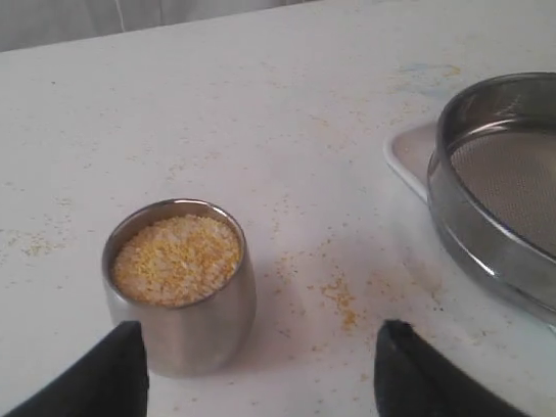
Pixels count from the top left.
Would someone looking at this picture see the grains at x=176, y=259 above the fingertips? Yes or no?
yes

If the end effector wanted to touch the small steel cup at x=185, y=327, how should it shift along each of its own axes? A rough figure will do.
left: 0.03 metres / down: 0.05 metres / forward: 0.09 metres

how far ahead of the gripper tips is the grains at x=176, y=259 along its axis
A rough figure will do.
0.11 metres

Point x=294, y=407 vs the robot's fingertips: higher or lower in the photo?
lower

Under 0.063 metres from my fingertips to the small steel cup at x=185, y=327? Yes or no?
no

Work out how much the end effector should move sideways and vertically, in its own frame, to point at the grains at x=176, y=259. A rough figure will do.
left: 0.04 metres / down: 0.03 metres

